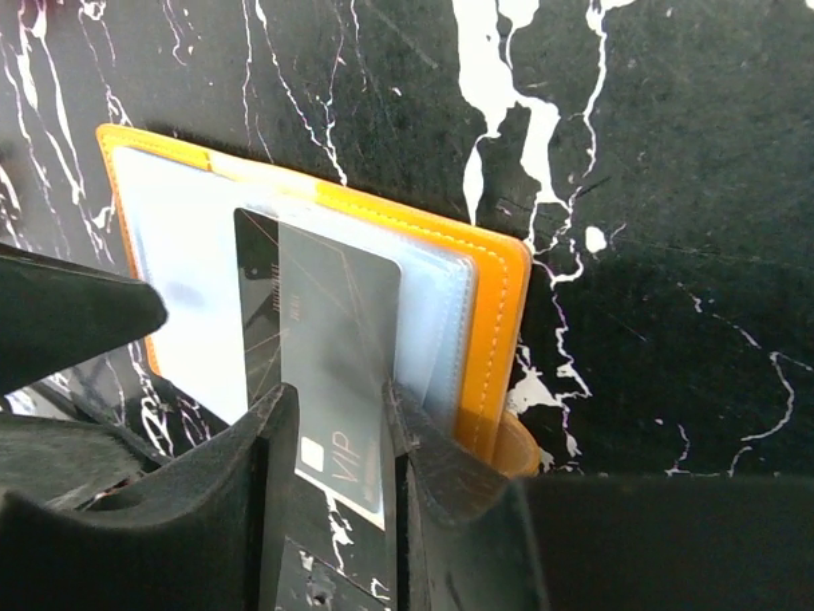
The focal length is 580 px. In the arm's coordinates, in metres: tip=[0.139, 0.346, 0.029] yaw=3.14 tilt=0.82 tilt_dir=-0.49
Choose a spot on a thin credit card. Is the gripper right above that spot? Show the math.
Thin credit card: pixel (320, 287)
Spot straight below the gripper: (361, 380)
Offset right in the picture ≈ -0.014 m
Offset up in the picture ≈ 0.023 m
Picture right, in the arm's axes = (cos(yaw), sin(yaw)) = (cos(3.14), sin(3.14)) = (-1.000, 0.002)
Picture up, in the arm's axes = (-sin(yaw), cos(yaw)) = (-0.002, -1.000)
Move = offset right * picture right + offset up * picture up = -0.014 * (-1.000, 0.002) + 0.023 * (-0.002, -1.000) = (0.014, -0.023) m
Goal = tip + move = (0.139, 0.346) + (0.014, -0.023) = (0.153, 0.323) m
Distance to move = sqrt(0.014^2 + (-0.023)^2) = 0.027 m
Lined up (within 0.02 m)? 0.027 >= 0.02, so no
